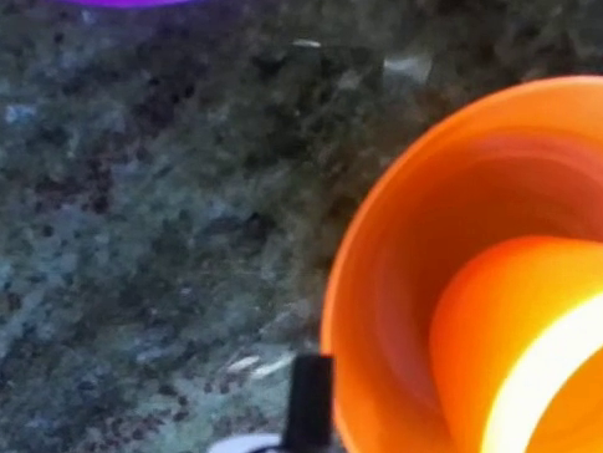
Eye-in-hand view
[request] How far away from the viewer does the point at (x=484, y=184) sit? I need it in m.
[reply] About 0.25 m.
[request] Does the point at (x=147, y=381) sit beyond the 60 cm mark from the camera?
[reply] No.
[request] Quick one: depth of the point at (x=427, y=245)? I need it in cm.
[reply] About 25 cm.
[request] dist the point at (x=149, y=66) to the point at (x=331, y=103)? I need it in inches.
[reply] About 2 in.
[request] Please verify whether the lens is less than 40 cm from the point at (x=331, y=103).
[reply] Yes.
